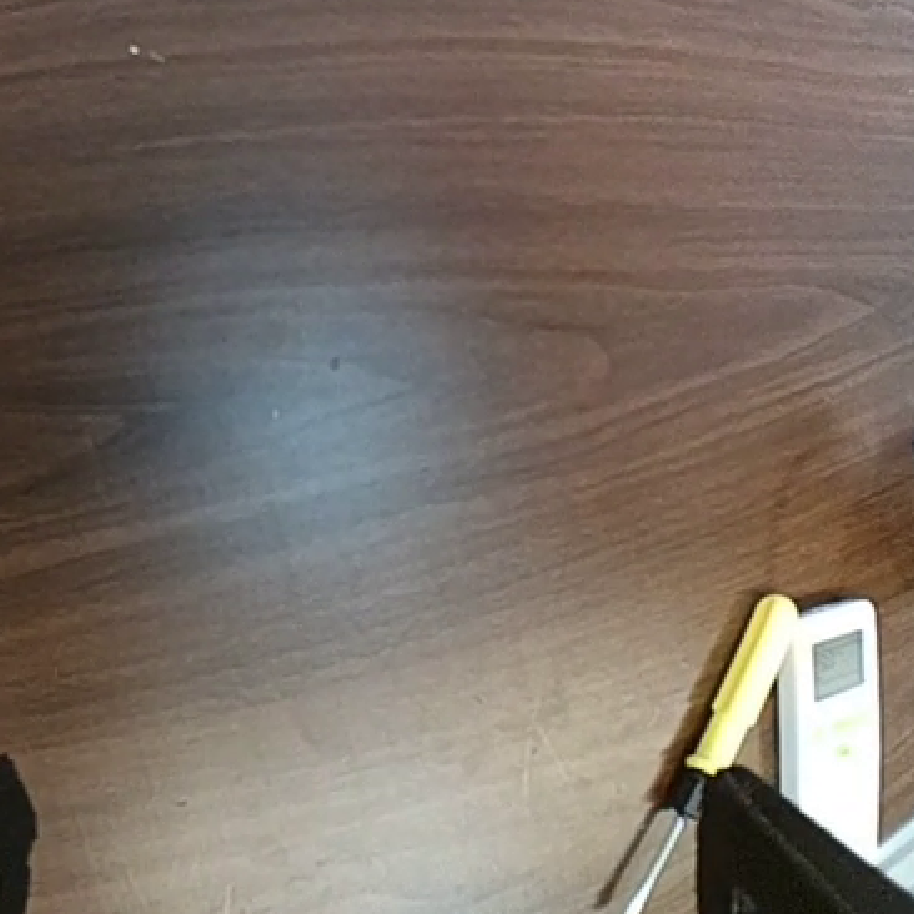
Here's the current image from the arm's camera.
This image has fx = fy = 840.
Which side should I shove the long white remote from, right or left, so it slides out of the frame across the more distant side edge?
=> right
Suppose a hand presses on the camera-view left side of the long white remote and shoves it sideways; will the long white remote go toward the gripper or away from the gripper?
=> away from the gripper
